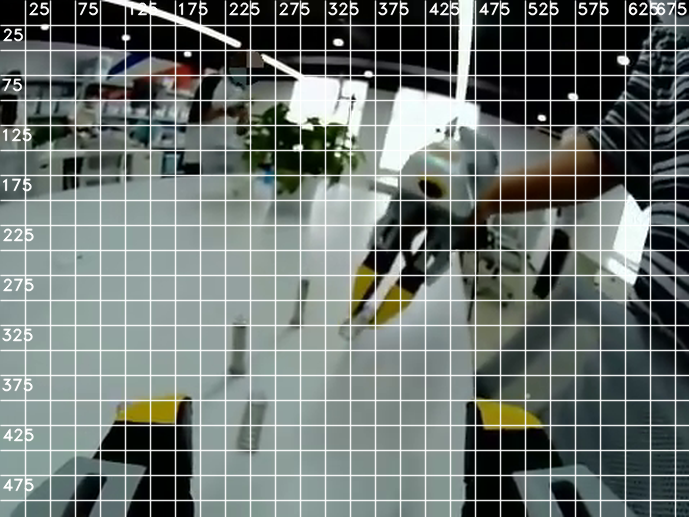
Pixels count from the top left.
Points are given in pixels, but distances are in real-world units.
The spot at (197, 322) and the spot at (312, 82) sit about 551 centimeters from each other.
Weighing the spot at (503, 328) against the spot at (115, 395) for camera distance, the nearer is the spot at (115, 395).
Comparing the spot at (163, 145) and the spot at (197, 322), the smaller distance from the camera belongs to the spot at (197, 322).
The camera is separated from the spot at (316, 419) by 23 centimeters.
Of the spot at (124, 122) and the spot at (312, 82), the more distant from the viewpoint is the spot at (312, 82).
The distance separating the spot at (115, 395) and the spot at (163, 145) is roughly 479 centimeters.
